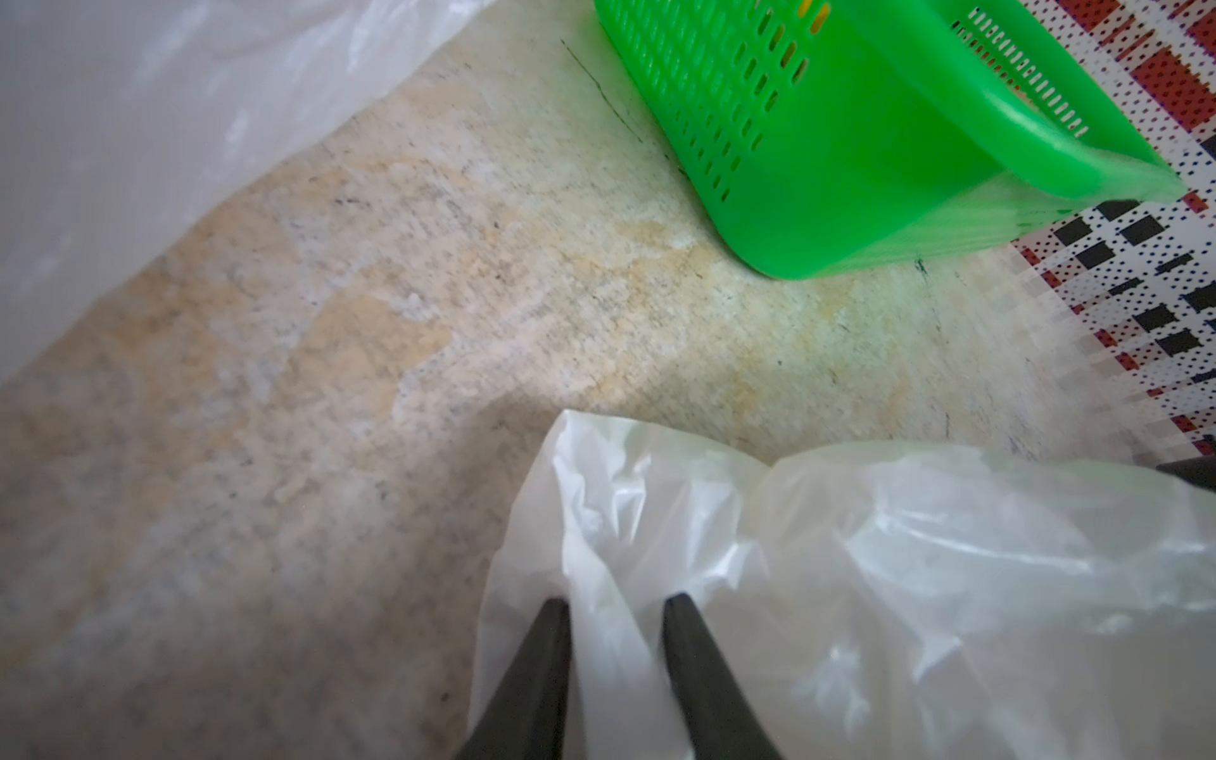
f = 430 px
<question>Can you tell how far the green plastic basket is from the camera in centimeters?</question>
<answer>Roughly 13.8 cm</answer>
